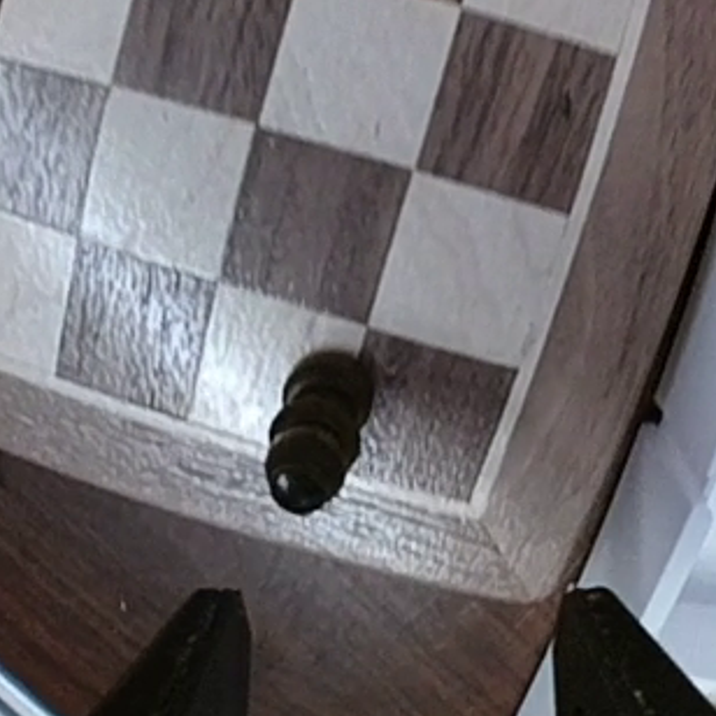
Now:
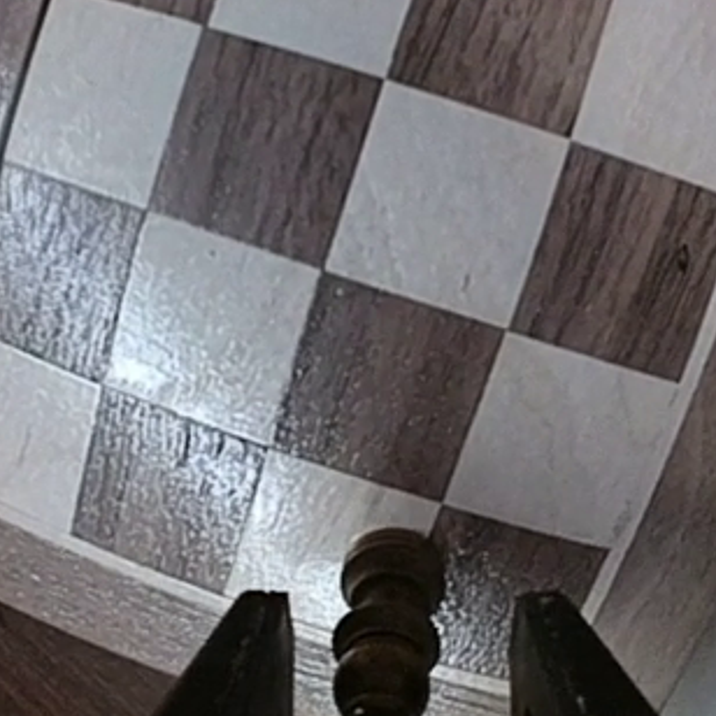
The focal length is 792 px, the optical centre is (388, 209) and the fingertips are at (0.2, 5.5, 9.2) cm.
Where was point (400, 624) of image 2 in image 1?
[324, 416]
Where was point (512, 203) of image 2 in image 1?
[413, 62]
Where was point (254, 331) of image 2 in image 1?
[202, 181]
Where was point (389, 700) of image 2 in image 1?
[309, 470]
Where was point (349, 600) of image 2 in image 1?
[286, 407]
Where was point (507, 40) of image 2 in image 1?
out of view
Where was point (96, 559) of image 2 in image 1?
[77, 396]
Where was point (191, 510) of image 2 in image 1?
[155, 344]
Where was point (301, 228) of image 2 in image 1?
[237, 91]
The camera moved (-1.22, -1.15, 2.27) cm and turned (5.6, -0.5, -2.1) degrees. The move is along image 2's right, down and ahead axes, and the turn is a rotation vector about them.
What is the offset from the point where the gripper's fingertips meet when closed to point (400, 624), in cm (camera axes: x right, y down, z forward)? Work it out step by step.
Match in image 1: (324, 416)
Lens distortion: too large to triangulate
Depth: about 9.5 cm
Right of the camera: about 0.2 cm
Down from the camera: about 5.5 cm
From the fingertips = (right, down, depth) - fingertips = (0.2, 5.5, 9.5) - (0.2, 5.5, 9.2) = (0.0, 0.0, 0.3) cm
Between the fingers? yes
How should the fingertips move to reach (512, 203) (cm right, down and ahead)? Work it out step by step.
Match in image 1: (413, 62)
Lens distortion: small
Without the rotation = (413, 62) rotated by (-5.6, 0.5, 2.1) degrees = (423, 142)
Parallax in x = 423 - 512 = -89 px
Pixels from centre = 423 - 388 = 35 px
Depth = (focal length * move right - pixels from centre * move ahead) / parallax = (792 * (-1.22) - 35 * 2.27) / (-89) = (-966.24 - 79.45) / (-89) = -1045.69 / (-89) = 11.7 cm
Right of the camera = (x - centre x) * depth / focal length = (512 - 388) * 11.7 / 792 = 1.8 cm
Down from the camera = (y - centre y) * depth / focal length = (203 - 209) * 11.7 / 792 = -0.1 cm
From the fingertips = (right, down, depth) - fingertips = (1.8, -0.1, 11.7) - (0.2, 5.5, 9.2) = (1.6, -5.6, 2.5) cm
Between the fingers? no
